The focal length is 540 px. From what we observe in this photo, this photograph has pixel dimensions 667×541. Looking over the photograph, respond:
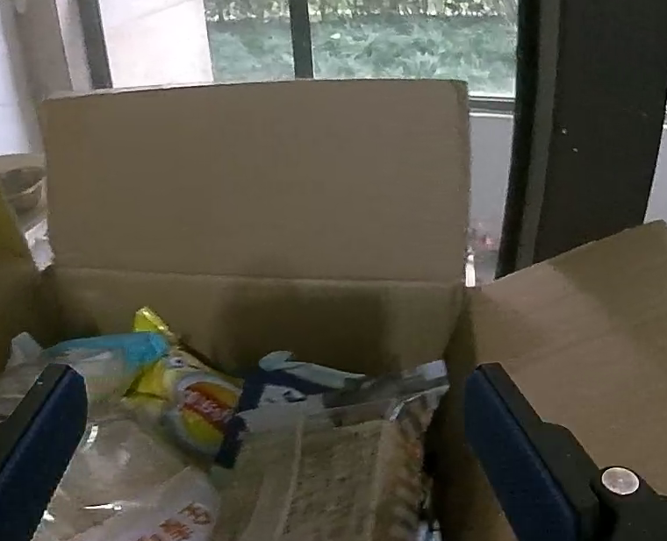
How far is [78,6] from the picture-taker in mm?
1530

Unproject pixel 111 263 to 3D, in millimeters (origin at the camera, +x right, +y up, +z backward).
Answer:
(-137, 3, -317)

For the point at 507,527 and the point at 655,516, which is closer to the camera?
the point at 655,516

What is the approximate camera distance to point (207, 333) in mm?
328

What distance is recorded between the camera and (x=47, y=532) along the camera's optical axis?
16.6 cm

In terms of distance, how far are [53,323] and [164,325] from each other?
3.21 inches

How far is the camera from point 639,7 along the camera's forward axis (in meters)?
0.20

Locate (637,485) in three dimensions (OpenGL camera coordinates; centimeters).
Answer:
(5.1, -3.6, -7.4)

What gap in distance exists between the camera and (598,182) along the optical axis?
247 millimetres

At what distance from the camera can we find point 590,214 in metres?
0.26

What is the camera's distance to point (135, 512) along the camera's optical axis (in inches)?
7.53

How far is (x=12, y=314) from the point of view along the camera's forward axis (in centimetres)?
28.8

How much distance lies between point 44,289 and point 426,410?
0.830 ft

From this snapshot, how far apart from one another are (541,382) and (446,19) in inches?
61.37

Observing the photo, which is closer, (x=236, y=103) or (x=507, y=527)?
(x=507, y=527)

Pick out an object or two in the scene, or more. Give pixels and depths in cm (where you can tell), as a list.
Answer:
- clear-wrapped biscuit tray [317, 532]
- open cardboard box [255, 173]: 29.3 cm
- yellow chip bag [194, 401]: 27.3 cm

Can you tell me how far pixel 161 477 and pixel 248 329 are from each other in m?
0.12
